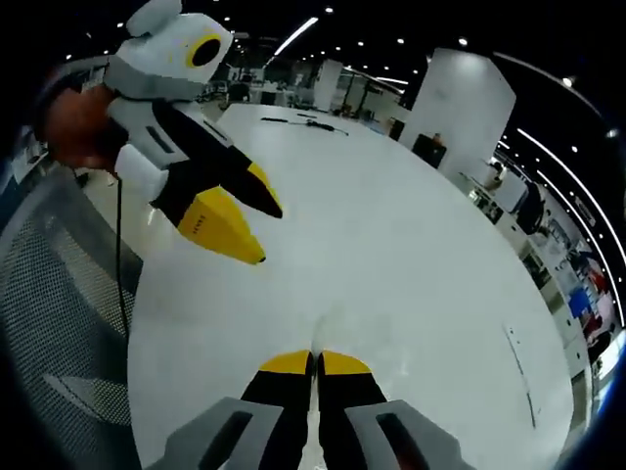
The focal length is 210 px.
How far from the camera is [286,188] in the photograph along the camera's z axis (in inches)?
14.79

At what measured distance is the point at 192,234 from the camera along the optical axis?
0.089 m

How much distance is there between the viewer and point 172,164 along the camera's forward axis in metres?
0.074

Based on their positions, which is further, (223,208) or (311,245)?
(311,245)

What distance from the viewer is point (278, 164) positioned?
0.442 meters

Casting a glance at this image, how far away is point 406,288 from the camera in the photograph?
27.6 cm

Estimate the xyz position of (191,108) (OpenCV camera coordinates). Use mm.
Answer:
(-92, -105, 107)

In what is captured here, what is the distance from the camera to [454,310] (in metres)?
0.268

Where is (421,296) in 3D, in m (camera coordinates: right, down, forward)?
(0.160, 0.072, 0.272)

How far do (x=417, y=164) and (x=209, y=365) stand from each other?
3.767ft

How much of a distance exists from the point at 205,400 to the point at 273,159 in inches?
19.18

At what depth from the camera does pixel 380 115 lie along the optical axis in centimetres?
401.7

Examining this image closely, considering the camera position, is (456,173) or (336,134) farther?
(456,173)

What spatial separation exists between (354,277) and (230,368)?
0.608 ft

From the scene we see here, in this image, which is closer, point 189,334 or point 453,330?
point 189,334

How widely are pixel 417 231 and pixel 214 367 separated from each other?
42.8 centimetres

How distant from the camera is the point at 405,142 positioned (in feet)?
6.776

